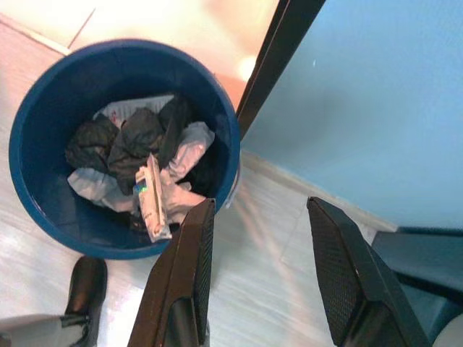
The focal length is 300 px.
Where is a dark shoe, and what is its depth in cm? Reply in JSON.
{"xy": [87, 290], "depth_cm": 57.5}
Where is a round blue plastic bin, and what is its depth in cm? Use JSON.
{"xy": [105, 72], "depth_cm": 47.4}
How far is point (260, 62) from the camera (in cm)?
30.9
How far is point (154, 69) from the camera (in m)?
0.473
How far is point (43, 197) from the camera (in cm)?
41.2
